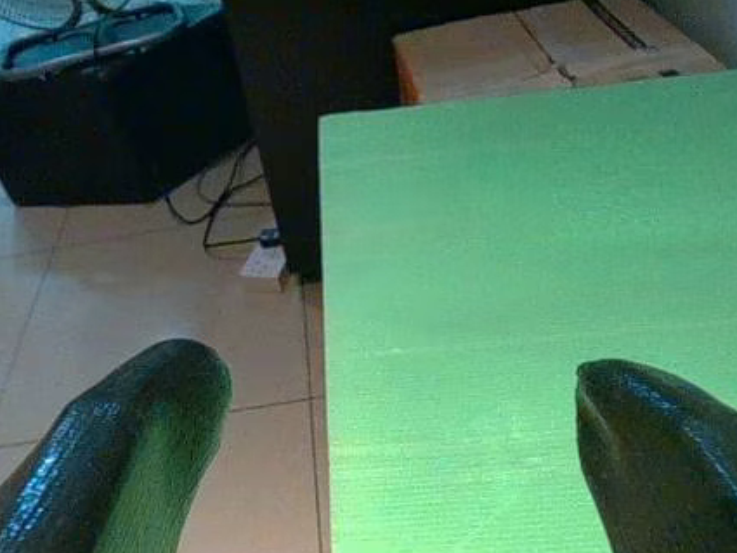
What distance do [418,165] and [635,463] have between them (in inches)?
15.93

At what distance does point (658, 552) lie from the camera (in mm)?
78

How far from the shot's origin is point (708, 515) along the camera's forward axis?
7.0 centimetres

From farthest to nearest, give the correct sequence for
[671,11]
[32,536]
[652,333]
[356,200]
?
[671,11] → [356,200] → [652,333] → [32,536]

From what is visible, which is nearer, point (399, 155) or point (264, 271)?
point (399, 155)

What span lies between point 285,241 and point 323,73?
0.268 metres

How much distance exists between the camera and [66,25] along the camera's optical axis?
1320 millimetres

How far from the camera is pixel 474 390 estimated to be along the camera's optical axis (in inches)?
12.84

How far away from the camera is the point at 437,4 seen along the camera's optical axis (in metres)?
0.906

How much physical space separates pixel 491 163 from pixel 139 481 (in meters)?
0.427

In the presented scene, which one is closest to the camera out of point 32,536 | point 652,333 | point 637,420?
point 32,536

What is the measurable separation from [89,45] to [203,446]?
4.468 ft

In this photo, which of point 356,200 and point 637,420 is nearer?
point 637,420

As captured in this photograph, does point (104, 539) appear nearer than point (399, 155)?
Yes

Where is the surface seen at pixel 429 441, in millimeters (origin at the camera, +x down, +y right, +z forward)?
(73, 26, 306)

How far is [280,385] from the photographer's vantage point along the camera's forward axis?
102.2 cm

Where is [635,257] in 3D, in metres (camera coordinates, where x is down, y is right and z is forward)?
(-0.010, 0.145, 0.390)

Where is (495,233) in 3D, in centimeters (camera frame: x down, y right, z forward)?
(-2.5, 7.3, 41.6)

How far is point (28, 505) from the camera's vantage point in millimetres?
61

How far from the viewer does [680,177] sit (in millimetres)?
445

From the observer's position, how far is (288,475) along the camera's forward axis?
0.918 metres

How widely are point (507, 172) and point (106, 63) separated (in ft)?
3.288

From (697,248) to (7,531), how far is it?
1.303 ft
